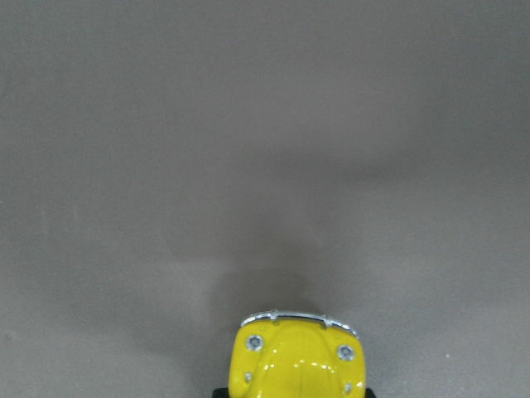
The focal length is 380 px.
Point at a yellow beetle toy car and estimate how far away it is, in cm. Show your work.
Pixel: (290, 354)
Opposite edges: (232, 354), (363, 354)
Span in the image = 363 − 232 = 131 px
True span ≈ 4.5 cm
Depth = focal length × true span / span in the image = 380 × 4.5 / 131 = 13.1 cm
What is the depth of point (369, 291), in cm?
15.9
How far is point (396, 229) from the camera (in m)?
0.158
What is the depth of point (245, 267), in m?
0.154
